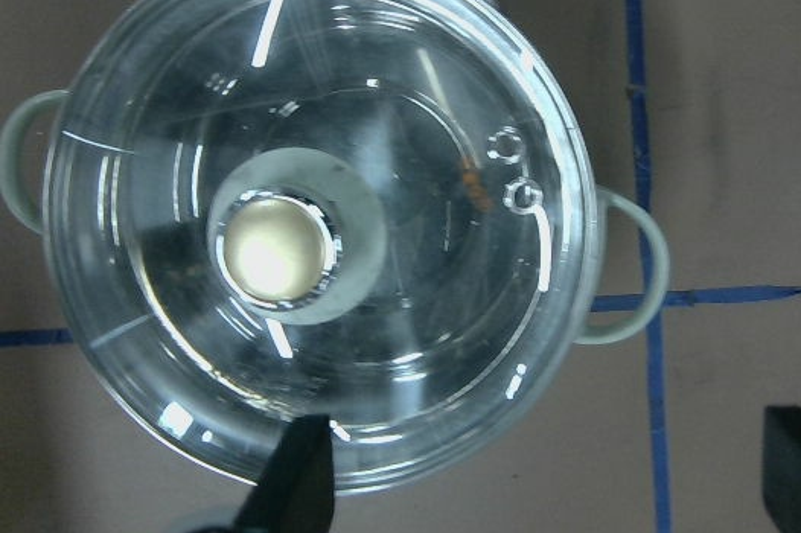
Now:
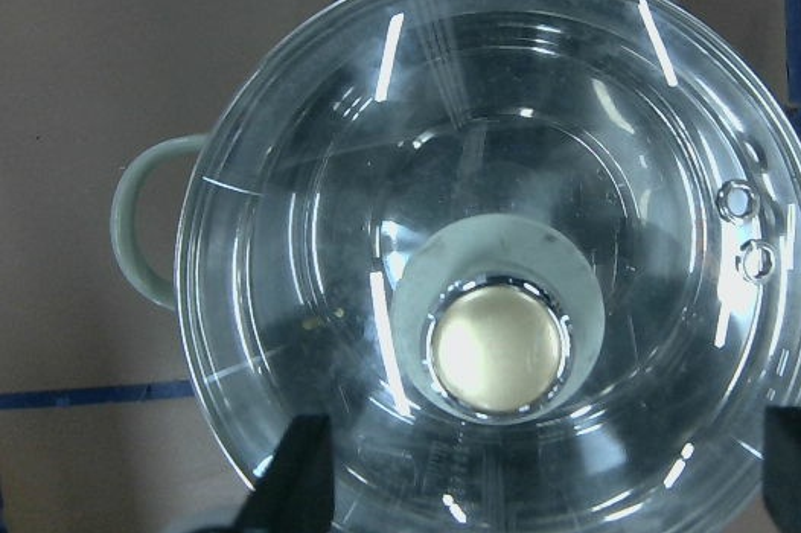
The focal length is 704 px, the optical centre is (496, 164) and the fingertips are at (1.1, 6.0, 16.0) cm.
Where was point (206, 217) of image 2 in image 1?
[74, 157]
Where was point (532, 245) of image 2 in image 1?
[323, 173]
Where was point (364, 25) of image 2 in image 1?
out of view
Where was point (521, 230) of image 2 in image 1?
[316, 160]
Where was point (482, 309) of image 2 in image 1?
[264, 216]
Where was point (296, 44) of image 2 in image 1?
[144, 11]
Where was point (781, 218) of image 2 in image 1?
[552, 162]
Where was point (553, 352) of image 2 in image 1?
[321, 254]
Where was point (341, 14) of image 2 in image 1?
out of view
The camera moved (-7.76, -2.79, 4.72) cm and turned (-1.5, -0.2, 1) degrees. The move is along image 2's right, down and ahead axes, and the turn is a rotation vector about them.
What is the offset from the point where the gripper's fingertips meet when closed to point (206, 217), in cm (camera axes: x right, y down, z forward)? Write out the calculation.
Same point in image 1: (74, 157)
Lens distortion: small
Without the rotation = (74, 157) rotated by (1.5, 0.2, -1) degrees = (77, 146)
Parallax in x = 77 - 206 = -129 px
Pixels from centre = 77 - 496 = -419 px
Depth = (focal length × move right - pixels from centre × move ahead) / parallax = (704 × (-7.76) - (-419) × 4.72) / (-129) = (-5463.04 - (-1977.68)) / (-129) = -3485.36 / (-129) = 27.0 cm
Right of the camera = (x - centre x) × depth / focal length = (206 - 496) × 27.0 / 704 = -11.1 cm
Down from the camera = (y - centre y) × depth / focal length = (217 - 164) × 27.0 / 704 = 2.0 cm
Offset = (right, down, depth) - fingertips = (-11.1, 2.0, 27.0) - (1.1, 6.0, 16.0) = (-12.2, -4.0, 11.0) cm
Between the fingers? no
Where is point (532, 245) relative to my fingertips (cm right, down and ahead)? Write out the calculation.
Same point in image 1: (323, 173)
Lens distortion: small
Without the rotation = (323, 173) rotated by (1.5, 0.2, -1) degrees = (326, 158)
Parallax in x = 326 - 532 = -206 px
Pixels from centre = 326 - 496 = -170 px
Depth = (focal length × move right - pixels from centre × move ahead) / parallax = (704 × (-7.76) - (-170) × 4.72) / (-206) = (-5463.04 - (-802.4)) / (-206) = -4660.64 / (-206) = 22.6 cm
Right of the camera = (x - centre x) × depth / focal length = (532 - 496) × 22.6 / 704 = 1.2 cm
Down from the camera = (y - centre y) × depth / focal length = (245 - 164) × 22.6 / 704 = 2.6 cm
Offset = (right, down, depth) - fingertips = (1.2, 2.6, 22.6) - (1.1, 6.0, 16.0) = (0.1, -3.4, 6.6) cm
Between the fingers? no
